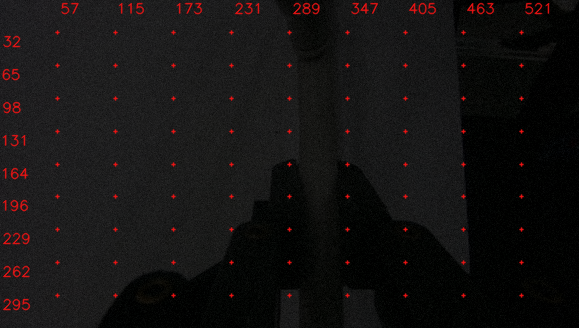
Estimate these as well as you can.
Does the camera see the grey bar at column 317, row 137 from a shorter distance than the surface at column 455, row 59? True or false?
true
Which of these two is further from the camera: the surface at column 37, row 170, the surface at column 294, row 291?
surface at column 37, row 170
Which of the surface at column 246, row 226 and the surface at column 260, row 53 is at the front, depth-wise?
surface at column 246, row 226
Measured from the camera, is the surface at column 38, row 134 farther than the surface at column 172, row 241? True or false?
true
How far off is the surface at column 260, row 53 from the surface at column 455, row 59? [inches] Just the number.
6.6
